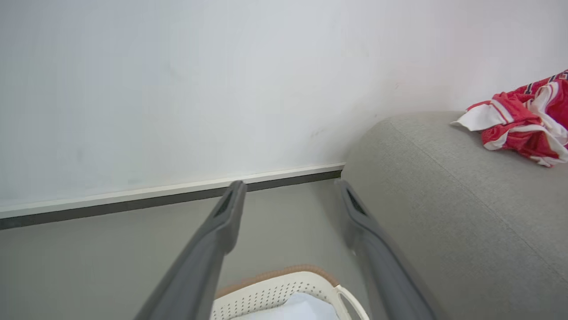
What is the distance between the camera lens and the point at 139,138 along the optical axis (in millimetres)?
471

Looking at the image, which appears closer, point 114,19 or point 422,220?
point 114,19

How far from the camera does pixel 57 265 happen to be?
454 millimetres

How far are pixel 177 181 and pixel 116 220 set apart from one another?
185mm

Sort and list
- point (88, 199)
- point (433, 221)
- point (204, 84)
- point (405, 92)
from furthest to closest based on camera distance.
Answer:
point (405, 92), point (88, 199), point (204, 84), point (433, 221)

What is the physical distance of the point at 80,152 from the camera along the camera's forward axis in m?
0.445

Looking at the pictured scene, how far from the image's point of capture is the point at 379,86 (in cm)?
60.9

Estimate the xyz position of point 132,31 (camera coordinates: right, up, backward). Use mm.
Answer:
(-252, 229, -347)

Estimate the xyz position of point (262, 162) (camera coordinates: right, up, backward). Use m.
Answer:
(-0.065, 0.021, -0.653)

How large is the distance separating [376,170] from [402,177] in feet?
0.224

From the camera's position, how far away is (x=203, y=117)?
49.1 cm

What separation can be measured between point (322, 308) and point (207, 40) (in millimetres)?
557

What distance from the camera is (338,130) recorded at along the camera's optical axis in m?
0.674

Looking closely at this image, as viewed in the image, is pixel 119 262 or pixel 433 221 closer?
pixel 433 221

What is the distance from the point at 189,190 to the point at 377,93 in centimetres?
60.7

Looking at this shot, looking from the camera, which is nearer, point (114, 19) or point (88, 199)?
point (114, 19)

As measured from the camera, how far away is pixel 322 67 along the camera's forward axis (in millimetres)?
512

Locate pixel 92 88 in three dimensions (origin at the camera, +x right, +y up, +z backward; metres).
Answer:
(-0.348, 0.148, -0.378)

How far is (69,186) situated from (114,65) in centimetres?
32.5

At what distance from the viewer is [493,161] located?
1.291 ft

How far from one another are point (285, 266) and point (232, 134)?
36.0 cm

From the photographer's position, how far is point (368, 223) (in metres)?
0.079

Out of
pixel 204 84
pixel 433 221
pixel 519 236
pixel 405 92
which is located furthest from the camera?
pixel 405 92
